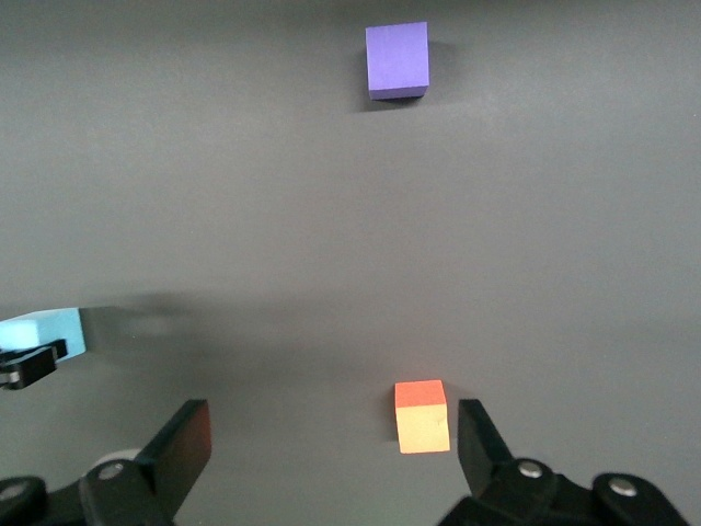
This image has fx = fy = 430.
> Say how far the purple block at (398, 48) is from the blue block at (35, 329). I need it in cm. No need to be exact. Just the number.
51
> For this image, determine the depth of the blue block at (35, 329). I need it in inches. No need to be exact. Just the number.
19
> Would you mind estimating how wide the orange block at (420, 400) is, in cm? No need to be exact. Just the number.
6
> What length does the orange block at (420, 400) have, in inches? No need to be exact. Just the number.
3
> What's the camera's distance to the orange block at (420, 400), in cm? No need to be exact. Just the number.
51
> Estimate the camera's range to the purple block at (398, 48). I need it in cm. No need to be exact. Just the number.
43
